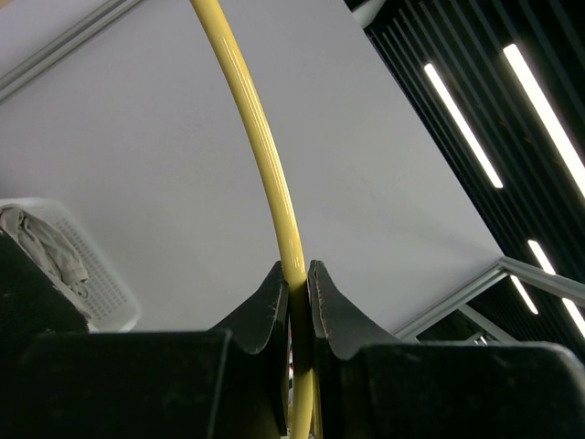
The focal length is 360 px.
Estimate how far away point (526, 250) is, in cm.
298.8
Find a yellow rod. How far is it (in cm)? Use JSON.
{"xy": [254, 125], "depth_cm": 10.2}
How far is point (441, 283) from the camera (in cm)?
91.0
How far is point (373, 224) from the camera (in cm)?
88.5
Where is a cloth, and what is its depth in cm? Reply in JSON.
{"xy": [43, 242], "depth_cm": 69.2}
